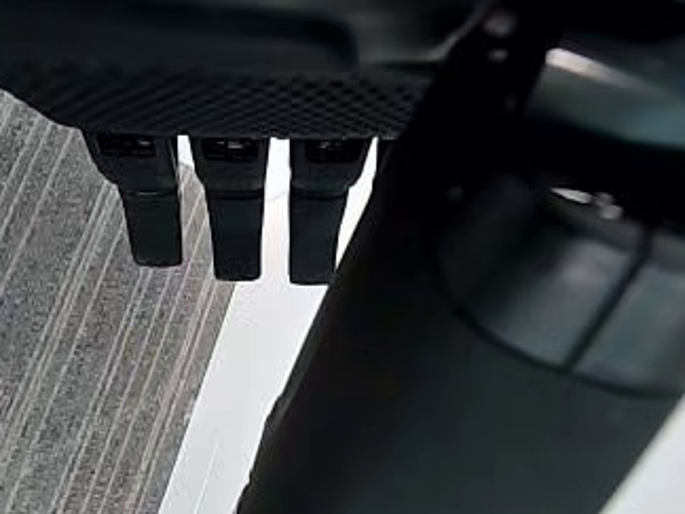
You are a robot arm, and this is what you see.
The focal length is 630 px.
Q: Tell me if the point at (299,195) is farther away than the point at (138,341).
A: no
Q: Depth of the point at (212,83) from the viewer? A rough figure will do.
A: 75 millimeters
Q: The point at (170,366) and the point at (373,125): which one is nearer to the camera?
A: the point at (373,125)
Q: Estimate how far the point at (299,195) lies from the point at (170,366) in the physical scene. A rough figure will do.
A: 523 millimeters
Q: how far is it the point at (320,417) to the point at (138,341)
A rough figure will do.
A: 600 millimeters
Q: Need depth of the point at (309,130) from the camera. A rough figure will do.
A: 90 millimeters
